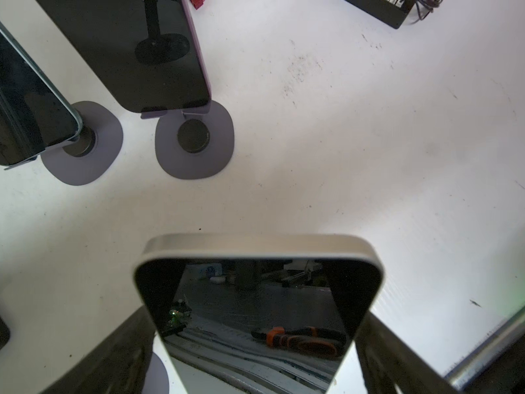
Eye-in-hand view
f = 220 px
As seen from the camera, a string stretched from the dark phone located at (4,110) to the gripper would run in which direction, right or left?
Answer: right
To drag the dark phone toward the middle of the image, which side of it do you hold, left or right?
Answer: right
